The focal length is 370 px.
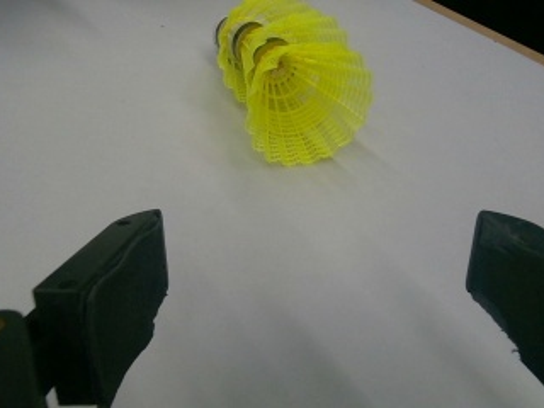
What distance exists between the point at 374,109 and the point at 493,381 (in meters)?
0.170

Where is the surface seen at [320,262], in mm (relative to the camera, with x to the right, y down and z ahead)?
(20, 25, 155)

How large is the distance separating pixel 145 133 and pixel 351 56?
0.368 feet

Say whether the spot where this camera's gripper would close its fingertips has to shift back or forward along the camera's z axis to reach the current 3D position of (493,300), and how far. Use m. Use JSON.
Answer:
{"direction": "back", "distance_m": 0.028}

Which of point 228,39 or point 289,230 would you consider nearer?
point 289,230

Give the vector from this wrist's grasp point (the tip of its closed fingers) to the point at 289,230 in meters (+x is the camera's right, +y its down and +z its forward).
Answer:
(-0.005, 0.005, 0.052)

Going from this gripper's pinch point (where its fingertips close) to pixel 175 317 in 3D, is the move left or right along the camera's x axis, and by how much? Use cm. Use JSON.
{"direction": "left", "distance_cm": 4.7}

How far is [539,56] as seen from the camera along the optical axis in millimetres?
410

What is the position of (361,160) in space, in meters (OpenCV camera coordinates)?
(0.050, -0.024, 0.205)

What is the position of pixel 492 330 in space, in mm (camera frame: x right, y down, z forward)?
(88, 51, 144)

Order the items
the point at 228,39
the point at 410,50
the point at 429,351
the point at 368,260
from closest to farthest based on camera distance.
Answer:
the point at 429,351 → the point at 368,260 → the point at 228,39 → the point at 410,50

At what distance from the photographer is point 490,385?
129 millimetres

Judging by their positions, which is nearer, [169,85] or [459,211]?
[459,211]

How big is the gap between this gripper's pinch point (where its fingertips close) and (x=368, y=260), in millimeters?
58

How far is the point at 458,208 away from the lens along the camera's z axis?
0.189m

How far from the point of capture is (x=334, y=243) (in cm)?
16.2

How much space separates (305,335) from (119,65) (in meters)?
0.203

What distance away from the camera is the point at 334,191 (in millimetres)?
185

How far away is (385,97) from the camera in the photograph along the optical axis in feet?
0.840

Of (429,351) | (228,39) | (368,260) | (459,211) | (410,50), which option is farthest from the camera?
(410,50)

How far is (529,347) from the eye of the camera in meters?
0.074

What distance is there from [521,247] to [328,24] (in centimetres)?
14.7

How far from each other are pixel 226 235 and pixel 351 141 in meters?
0.100

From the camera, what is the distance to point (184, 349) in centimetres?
12.4

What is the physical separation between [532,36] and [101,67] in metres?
1.672

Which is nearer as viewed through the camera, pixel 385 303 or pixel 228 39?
pixel 385 303

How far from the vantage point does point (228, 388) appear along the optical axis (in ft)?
0.387
